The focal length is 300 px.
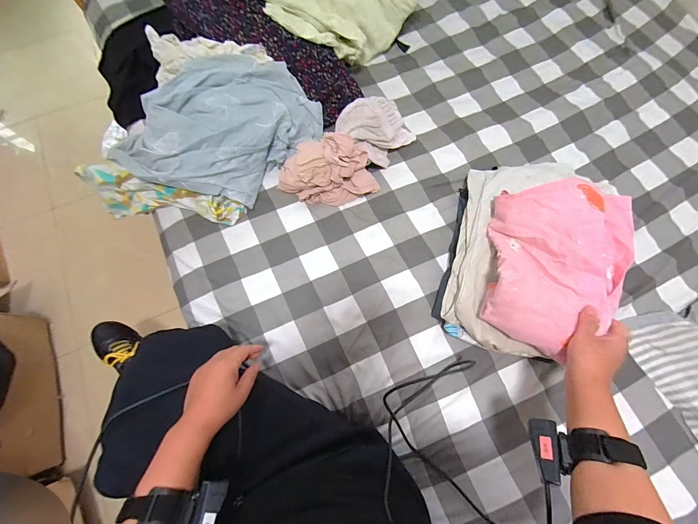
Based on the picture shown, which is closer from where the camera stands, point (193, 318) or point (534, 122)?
point (193, 318)

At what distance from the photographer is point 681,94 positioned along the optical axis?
0.704m

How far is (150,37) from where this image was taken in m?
0.627

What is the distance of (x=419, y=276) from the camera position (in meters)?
0.591

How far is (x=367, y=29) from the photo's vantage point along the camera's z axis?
2.327 feet

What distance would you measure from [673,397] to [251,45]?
1026mm

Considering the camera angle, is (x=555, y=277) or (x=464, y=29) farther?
(x=464, y=29)

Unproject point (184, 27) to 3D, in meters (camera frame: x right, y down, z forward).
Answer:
(-0.364, -0.519, 0.669)

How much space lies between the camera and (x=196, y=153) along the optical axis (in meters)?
0.589

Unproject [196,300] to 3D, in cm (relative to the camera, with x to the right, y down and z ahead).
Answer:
(-30.3, 7.7, 59.9)

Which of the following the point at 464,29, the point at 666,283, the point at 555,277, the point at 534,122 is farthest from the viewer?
the point at 464,29

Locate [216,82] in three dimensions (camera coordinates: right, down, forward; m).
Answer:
(-0.259, -0.351, 0.592)

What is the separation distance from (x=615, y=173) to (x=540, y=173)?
241 millimetres

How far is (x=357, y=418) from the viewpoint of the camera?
538 millimetres

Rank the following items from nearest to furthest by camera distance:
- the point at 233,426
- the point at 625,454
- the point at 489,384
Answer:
the point at 625,454 < the point at 233,426 < the point at 489,384

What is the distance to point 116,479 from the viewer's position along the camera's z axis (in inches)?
15.19

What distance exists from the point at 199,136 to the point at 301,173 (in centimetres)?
20.5

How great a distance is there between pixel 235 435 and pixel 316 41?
2.439ft

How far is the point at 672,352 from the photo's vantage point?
52.9cm

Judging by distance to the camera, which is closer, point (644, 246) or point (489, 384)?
point (489, 384)

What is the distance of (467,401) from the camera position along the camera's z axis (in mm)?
526

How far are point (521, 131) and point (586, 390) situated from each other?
56.2cm

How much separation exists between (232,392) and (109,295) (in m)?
1.023
